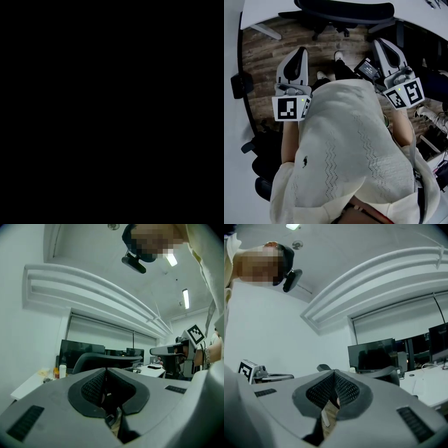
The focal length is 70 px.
Input: Can you tell if the monitors at pixel (81, 351) is closer to the camera than point (105, 276)?
Output: Yes.
Input: What depth would a depth sensor at the camera report for point (66, 282)? Reply in plain English.
Output: Maybe 0.660m.
Input: Tell me how far into the scene point (62, 297) sits, measured from the camera. Reply in plain English.
Output: Looks like 0.864m.
Input: depth of point (130, 282)
Reply in plain English.
Output: Roughly 1.815m.
Input: What is the distance between the monitors at pixel (81, 351) and point (130, 282), measured point to point? Reply in plain English.
Output: It comes to 2.453m.
